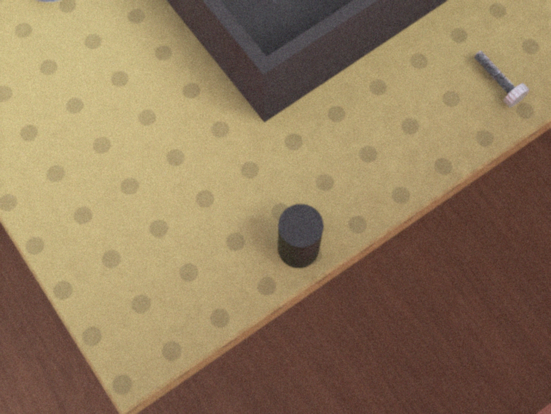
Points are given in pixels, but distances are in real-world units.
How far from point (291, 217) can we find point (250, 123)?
11.0 centimetres

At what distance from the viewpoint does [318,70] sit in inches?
23.81

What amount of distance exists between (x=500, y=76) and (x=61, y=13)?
0.34 meters

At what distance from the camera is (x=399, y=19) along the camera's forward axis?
2.047ft

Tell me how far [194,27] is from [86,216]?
0.540ft

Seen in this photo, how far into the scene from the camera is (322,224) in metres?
0.54

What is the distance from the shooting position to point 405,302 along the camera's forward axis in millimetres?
1412

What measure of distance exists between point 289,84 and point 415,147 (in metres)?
0.10

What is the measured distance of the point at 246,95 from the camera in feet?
2.03

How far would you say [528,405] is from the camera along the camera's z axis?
4.449 feet

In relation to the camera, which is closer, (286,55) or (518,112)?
(286,55)

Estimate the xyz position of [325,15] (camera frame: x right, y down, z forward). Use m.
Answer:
(0.039, -0.150, 0.649)

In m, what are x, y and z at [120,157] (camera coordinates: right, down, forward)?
(-0.114, -0.036, 0.612)

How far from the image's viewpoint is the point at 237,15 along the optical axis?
64.9cm

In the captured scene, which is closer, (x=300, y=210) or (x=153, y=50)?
(x=300, y=210)

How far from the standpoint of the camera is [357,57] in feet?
2.08

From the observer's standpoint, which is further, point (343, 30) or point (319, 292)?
point (319, 292)
